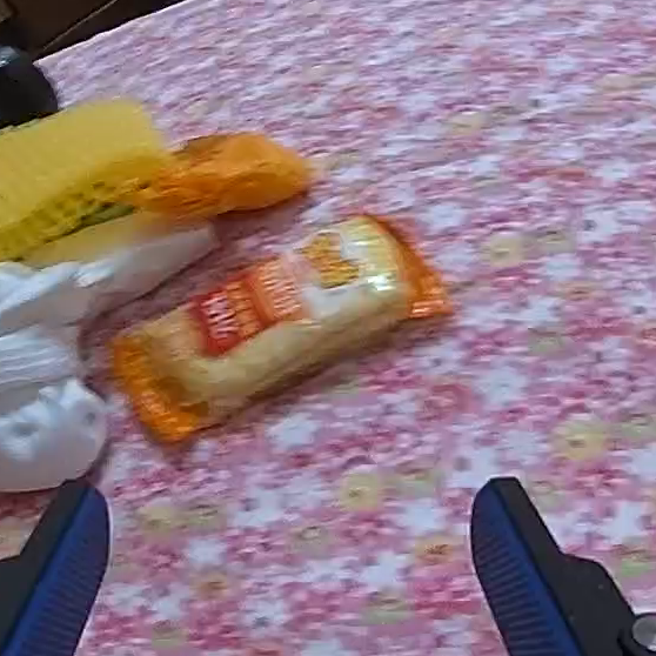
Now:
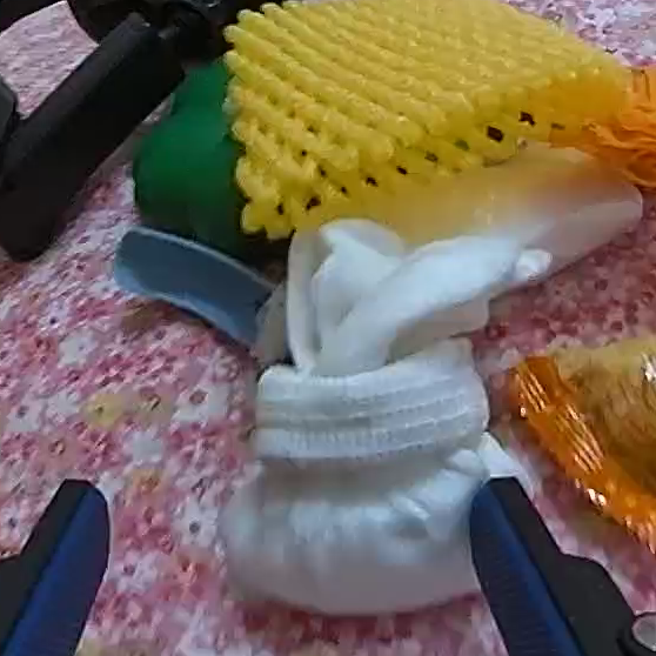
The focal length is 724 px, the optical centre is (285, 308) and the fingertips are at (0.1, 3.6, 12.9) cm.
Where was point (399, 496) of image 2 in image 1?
[14, 414]
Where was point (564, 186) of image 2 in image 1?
[150, 225]
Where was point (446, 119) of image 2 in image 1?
[47, 196]
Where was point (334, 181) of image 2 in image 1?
out of view
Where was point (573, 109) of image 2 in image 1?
[127, 178]
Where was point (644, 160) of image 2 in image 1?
[175, 202]
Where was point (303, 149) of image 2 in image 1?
out of view
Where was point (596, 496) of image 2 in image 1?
[147, 412]
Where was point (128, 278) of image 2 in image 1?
out of view
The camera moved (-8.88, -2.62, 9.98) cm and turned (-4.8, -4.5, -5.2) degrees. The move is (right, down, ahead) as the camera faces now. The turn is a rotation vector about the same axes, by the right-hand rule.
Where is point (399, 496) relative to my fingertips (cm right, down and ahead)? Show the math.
Match in image 1: (14, 414)
Lens distortion: too large to triangulate
Estimated depth ≈ 12.1 cm
Right of the camera ≈ 2.0 cm
Down from the camera ≈ 3.3 cm
Offset = (right, down, depth) - fingertips = (2.0, 3.3, 12.1) - (0.1, 3.6, 12.9) = (1.9, -0.3, -0.8) cm
If I closed now, would that point be between the fingertips? yes
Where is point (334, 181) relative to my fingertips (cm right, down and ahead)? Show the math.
Match in image 1: out of view, so can't triangulate
Estimated depth ≈ 13.7 cm
Right of the camera = (x - centre x) * depth / focal length = (334 - 285) * 13.7 / 724 = 0.9 cm
Down from the camera = (y - centre y) * depth / focal length = (181 - 308) * 13.7 / 724 = -2.4 cm
Offset = (right, down, depth) - fingertips = (0.9, -2.4, 13.7) - (0.1, 3.6, 12.9) = (0.8, -6.0, 0.8) cm
If I closed now, would that point be between the fingertips? no
